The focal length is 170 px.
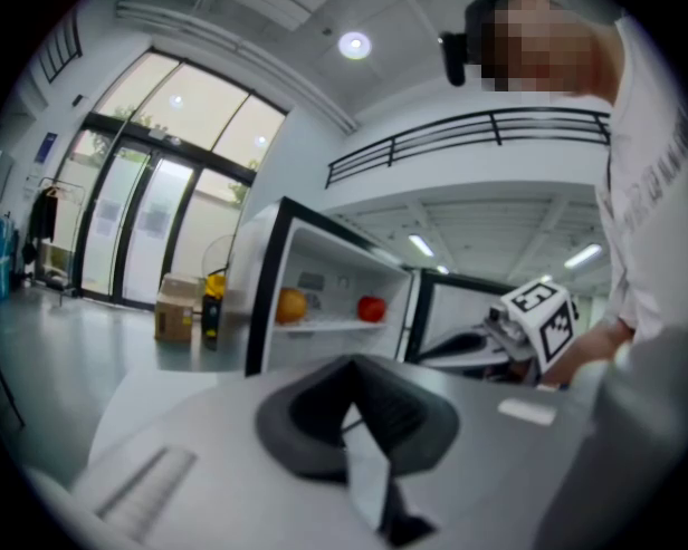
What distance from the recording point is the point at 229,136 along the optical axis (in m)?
2.138

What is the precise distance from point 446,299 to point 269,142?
3.940m

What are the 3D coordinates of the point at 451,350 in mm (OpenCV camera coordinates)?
(139, 100, 185)

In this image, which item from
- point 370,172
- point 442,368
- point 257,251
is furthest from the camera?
point 370,172

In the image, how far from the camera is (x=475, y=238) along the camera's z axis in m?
2.787

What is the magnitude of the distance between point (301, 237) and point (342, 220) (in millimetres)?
3544

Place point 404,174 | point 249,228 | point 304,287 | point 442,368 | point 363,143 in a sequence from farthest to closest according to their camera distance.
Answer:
point 363,143, point 404,174, point 304,287, point 249,228, point 442,368

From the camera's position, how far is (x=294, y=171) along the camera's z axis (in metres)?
2.882

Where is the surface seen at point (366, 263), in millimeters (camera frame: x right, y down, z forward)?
(55, -27, 398)

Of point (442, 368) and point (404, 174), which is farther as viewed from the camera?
point (404, 174)

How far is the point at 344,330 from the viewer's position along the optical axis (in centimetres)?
58.4

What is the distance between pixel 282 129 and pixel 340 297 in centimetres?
375.3

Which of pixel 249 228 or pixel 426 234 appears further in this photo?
pixel 426 234

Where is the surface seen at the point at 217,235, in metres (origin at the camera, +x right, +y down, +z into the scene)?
(-2.113, -0.639, 2.394)

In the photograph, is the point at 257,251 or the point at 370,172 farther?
the point at 370,172

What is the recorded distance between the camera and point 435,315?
1.352ft

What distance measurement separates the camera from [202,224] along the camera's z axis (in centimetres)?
221.3

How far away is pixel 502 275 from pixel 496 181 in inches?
179.66

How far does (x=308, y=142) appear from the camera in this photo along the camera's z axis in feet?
9.725

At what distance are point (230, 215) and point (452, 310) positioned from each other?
10.728 ft

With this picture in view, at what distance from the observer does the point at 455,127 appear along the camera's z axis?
1552 mm

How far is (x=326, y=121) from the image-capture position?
3.136 meters

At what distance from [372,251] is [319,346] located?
36.6 centimetres
